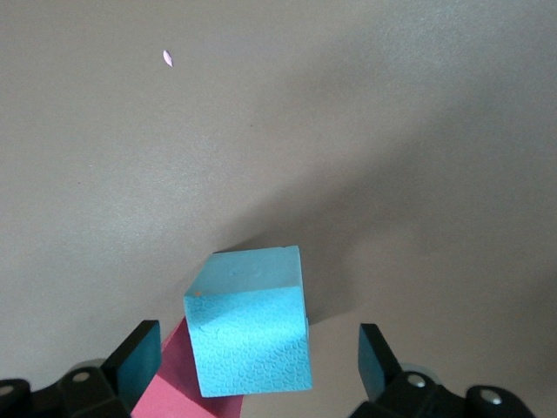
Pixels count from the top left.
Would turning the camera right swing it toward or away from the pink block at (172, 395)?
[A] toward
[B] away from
B
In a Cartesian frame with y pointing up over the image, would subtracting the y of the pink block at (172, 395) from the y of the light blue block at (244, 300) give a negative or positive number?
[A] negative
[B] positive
B
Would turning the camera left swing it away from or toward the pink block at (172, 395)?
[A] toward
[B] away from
A
